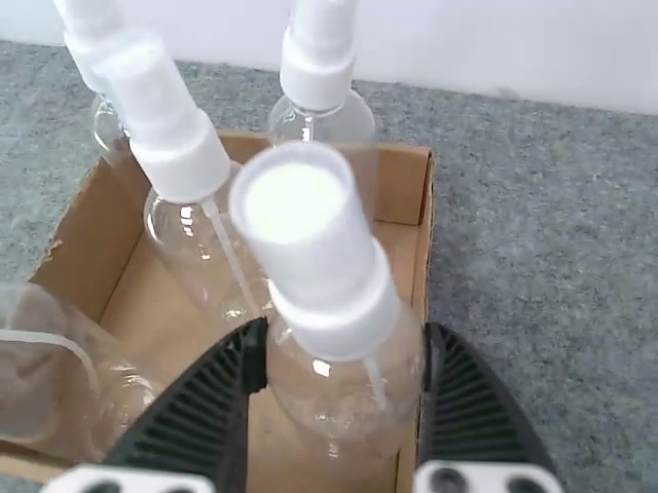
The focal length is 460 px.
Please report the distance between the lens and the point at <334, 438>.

Somewhere near 4.6 inches.

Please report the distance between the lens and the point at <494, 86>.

Somewhere near 12.2 inches.

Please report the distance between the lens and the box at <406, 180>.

Somewhere near 8.8 inches.

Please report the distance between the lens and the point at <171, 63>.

Somewhere near 4.6 inches.

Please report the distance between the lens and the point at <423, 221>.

Somewhere near 9.3 inches.

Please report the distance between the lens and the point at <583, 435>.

Somewhere near 7.8 inches.

